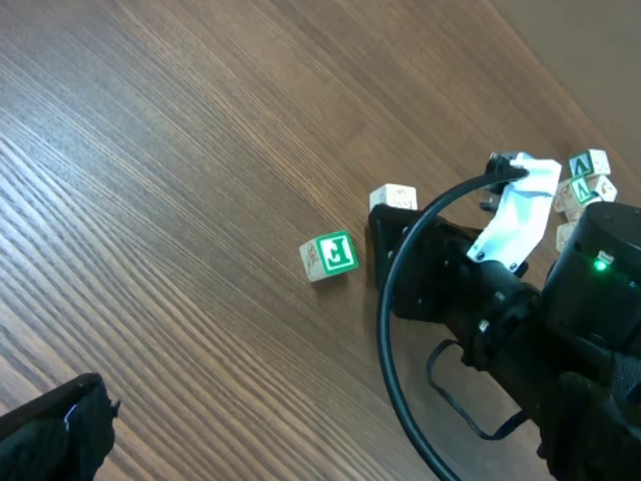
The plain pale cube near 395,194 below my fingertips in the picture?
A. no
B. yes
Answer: A
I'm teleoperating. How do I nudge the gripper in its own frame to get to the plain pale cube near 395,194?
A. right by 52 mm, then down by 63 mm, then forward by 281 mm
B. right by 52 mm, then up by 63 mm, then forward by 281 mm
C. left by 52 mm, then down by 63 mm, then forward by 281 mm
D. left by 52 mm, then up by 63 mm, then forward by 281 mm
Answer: A
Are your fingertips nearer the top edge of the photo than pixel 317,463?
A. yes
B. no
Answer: A
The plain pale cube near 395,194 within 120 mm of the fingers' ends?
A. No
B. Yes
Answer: A
